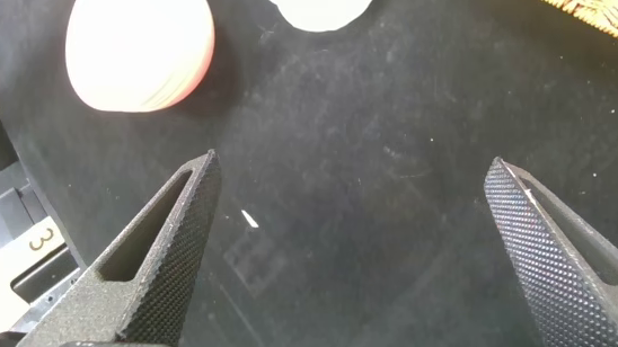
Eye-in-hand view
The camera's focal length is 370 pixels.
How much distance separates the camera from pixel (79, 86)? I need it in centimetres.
33.3 centimetres
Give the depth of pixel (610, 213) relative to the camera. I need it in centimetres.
20.6 centimetres
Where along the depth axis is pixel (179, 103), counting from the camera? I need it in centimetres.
38.0 centimetres
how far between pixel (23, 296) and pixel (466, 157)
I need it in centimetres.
56.0 centimetres
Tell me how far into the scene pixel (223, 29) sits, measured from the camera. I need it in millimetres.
366 millimetres
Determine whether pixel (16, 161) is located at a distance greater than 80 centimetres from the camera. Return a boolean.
false
